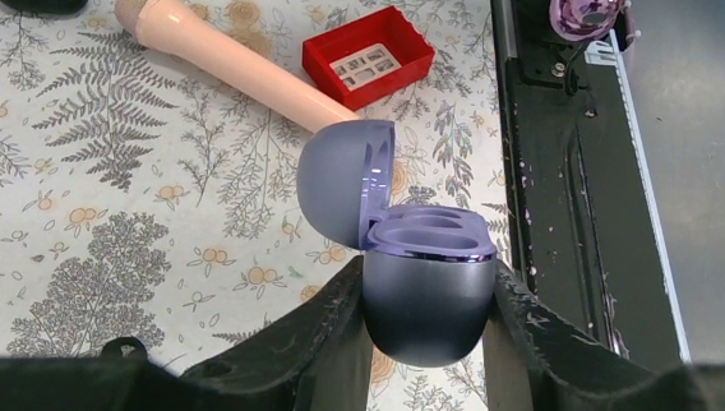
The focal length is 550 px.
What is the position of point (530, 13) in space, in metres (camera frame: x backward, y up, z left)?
(-0.543, 0.197, -0.173)

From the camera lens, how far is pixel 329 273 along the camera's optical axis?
0.417 metres

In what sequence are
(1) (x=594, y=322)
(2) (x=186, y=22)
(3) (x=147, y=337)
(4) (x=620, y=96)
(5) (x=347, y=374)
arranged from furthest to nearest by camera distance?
1. (4) (x=620, y=96)
2. (2) (x=186, y=22)
3. (1) (x=594, y=322)
4. (3) (x=147, y=337)
5. (5) (x=347, y=374)

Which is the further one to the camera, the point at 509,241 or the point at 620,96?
the point at 620,96

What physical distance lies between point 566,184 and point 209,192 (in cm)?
29.9

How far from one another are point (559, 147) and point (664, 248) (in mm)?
129

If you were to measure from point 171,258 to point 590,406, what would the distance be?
400mm

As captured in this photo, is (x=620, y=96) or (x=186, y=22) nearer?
(x=186, y=22)

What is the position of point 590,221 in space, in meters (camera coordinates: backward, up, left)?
(-0.458, -0.014, -0.199)

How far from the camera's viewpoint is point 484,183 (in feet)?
1.528

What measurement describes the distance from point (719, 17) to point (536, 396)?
28.20 inches

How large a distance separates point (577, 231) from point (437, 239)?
15.16 inches

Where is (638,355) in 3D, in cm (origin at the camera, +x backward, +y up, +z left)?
(-40.5, -11.8, -21.6)

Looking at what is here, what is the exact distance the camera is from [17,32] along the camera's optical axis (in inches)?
19.01

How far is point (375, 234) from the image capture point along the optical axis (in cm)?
10.9

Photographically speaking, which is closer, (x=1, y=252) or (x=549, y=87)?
(x=1, y=252)

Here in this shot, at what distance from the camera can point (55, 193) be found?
1.391 feet

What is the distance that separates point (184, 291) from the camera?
1.315 ft

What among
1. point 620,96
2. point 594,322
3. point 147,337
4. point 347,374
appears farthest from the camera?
point 620,96

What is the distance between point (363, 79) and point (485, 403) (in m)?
0.293

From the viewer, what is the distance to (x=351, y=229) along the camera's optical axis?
11.1 centimetres

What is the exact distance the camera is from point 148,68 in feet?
1.580

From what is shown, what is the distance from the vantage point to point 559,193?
467 mm
